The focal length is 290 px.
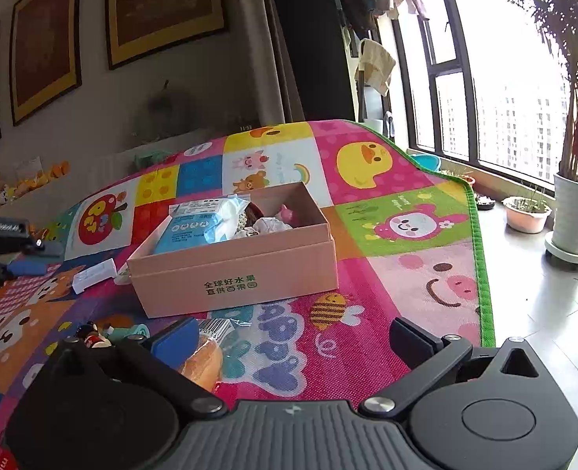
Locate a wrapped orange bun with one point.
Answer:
(205, 361)

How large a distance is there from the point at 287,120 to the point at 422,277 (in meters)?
0.783

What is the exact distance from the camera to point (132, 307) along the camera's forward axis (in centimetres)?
29.7

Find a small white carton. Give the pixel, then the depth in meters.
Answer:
(93, 277), 0.358 meters

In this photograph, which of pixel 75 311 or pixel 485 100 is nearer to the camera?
pixel 75 311

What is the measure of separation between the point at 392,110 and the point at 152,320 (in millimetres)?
3948

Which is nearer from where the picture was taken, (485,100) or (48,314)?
(48,314)

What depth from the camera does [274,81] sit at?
2.843ft

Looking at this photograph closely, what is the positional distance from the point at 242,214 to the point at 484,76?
2.626 m

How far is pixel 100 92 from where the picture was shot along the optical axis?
48.88 inches

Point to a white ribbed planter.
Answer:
(577,216)

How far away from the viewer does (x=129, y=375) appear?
0.229 ft

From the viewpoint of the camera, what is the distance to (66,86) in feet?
3.897

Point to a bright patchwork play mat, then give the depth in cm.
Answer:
(387, 259), 31.5 cm

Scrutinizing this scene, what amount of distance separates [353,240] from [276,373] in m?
0.226

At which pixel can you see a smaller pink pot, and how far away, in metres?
(526, 216), 1.297 metres

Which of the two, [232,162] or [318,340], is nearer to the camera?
[318,340]

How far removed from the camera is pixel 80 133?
1.301m

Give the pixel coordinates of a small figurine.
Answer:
(95,336)

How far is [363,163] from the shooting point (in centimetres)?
55.6

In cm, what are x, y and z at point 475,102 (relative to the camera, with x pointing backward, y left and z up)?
(-202.1, -164.4, 120.2)

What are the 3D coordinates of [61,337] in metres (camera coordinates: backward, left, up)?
(-0.247, 0.265, -0.115)

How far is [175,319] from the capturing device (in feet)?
0.865
